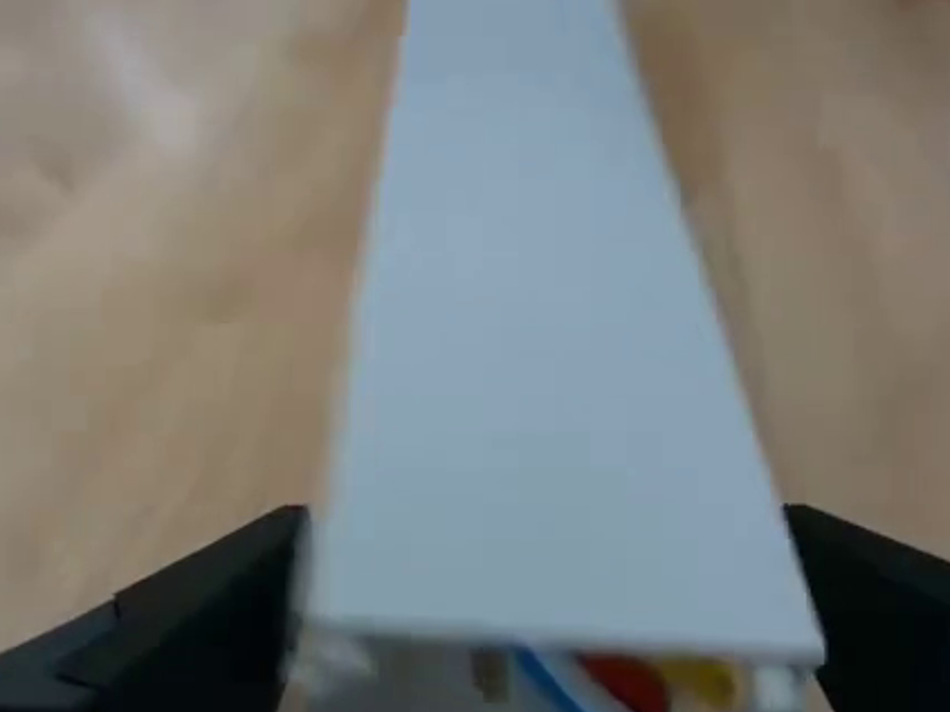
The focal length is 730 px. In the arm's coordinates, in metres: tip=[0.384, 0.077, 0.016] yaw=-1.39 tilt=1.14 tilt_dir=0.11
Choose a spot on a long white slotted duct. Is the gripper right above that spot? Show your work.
Long white slotted duct: at (540, 380)
Going straight down, the gripper lands at: (555, 538)
Gap right in the picture ≈ -0.007 m
Gap up in the picture ≈ 0.006 m
Picture right, in the arm's axes = (cos(yaw), sin(yaw)) = (cos(-1.39), sin(-1.39)) = (0.180, -0.984)
Picture up, in the arm's axes = (-sin(yaw), cos(yaw)) = (0.984, 0.180)
Move = gap right × picture right + gap up × picture up = -0.007 × (0.180, -0.984) + 0.006 × (0.984, 0.180) = (0.005, 0.008) m
New position = tip + move = (0.384, 0.077) + (0.005, 0.008) = (0.389, 0.085) m
Distance to move = √(0.005² + 0.008²) = 0.009 m
Lined up (within 0.02 m)? 0.009 < 0.02, so yes
